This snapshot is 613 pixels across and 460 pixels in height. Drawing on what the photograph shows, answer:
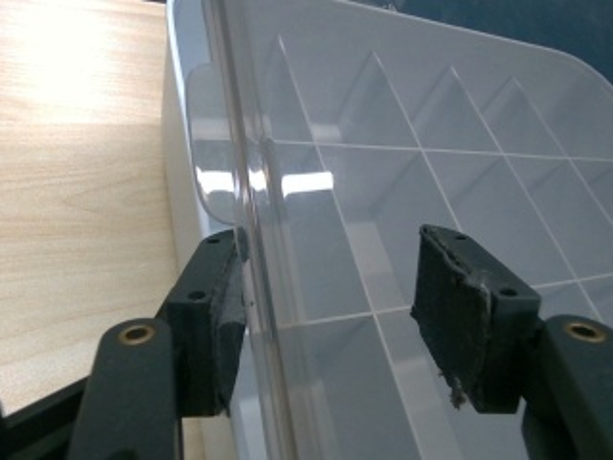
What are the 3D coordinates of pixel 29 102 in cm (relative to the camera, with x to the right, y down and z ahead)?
(-14.2, -6.5, 20.9)

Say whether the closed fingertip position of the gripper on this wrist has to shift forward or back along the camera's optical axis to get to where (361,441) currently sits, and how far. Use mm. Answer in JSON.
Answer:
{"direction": "forward", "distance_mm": 58}

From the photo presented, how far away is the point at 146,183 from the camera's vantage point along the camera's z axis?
21.2cm

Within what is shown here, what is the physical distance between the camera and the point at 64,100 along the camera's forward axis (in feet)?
0.714

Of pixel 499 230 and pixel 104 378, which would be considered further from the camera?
pixel 499 230

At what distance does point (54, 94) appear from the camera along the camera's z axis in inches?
8.55

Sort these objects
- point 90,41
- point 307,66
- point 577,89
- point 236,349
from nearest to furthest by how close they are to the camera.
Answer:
1. point 236,349
2. point 307,66
3. point 90,41
4. point 577,89

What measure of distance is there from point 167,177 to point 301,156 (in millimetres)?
70

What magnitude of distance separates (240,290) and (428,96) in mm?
209

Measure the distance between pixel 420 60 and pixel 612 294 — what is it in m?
0.167

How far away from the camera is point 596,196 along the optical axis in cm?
25.7

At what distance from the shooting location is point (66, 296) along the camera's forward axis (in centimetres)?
17.1

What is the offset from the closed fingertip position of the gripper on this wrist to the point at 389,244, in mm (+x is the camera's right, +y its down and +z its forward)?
(39, 1, 122)

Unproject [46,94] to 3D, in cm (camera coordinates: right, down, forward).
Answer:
(-13.7, -7.1, 21.5)

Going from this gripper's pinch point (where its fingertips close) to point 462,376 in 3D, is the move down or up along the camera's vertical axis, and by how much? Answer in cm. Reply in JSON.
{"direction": "down", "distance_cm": 2.1}

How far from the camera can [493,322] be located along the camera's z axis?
72mm

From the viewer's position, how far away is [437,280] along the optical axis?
0.090m

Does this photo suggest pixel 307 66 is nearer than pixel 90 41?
Yes

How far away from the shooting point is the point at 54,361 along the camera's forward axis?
15.7cm

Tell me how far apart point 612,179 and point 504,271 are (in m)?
0.243

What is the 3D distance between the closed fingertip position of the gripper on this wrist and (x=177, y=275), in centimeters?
10.6

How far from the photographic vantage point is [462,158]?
0.236 m

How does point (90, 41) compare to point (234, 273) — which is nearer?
point (234, 273)

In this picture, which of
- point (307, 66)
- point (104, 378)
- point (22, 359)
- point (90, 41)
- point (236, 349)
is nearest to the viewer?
point (104, 378)

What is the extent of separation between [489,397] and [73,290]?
6.43 inches

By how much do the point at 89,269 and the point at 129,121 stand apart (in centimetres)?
9.0

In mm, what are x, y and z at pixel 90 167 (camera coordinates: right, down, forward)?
(-107, -31, 204)
